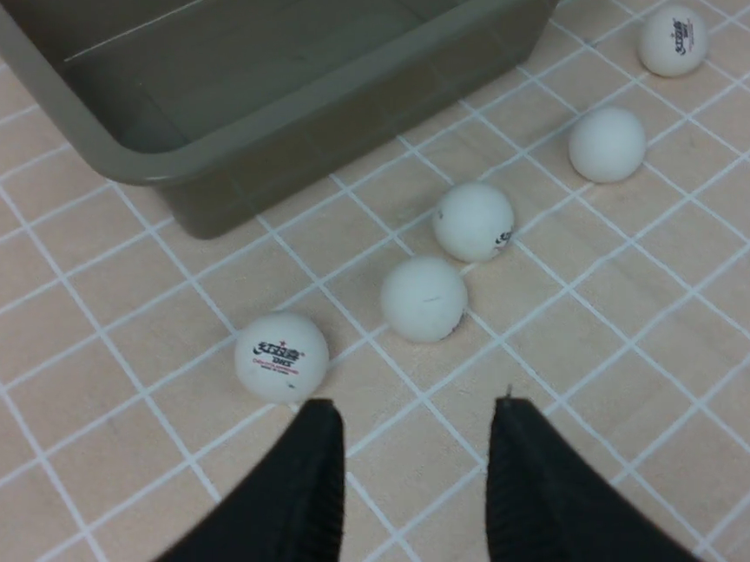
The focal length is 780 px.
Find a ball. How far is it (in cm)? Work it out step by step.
Position in the image: (279, 346)
Edges: (234, 357), (328, 357)
Size in the image = 328 - 234 = 94 px
Physical size ≈ 3.8 cm
Distance = focal length · physical size / size in the image = 780 · 3.8 / 94 = 31.5 cm
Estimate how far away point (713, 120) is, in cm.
46.6
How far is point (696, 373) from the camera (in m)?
0.357
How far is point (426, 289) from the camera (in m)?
0.335
